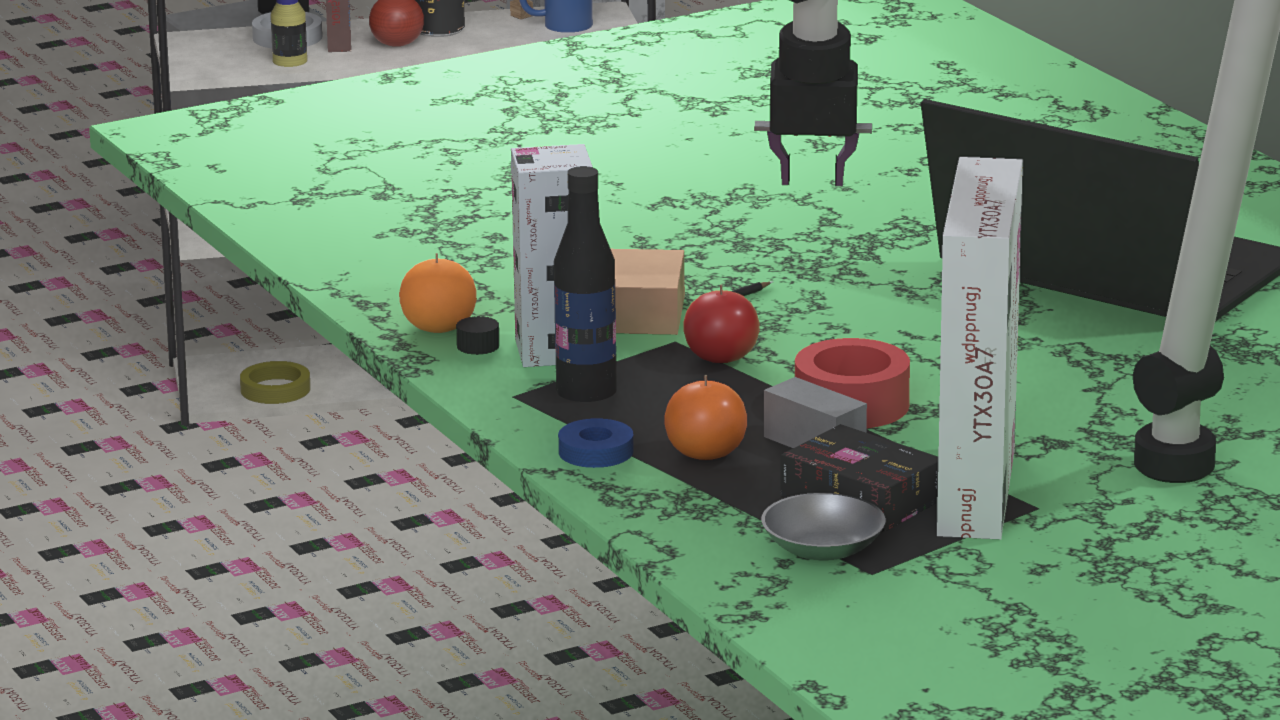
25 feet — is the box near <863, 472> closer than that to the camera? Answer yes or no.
Yes
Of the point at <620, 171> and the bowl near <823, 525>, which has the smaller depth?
The bowl near <823, 525>
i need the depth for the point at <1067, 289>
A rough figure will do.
Approx. 14 feet
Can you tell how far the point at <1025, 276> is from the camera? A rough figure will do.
Approx. 15 feet
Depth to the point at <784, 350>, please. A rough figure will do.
Approx. 14 feet
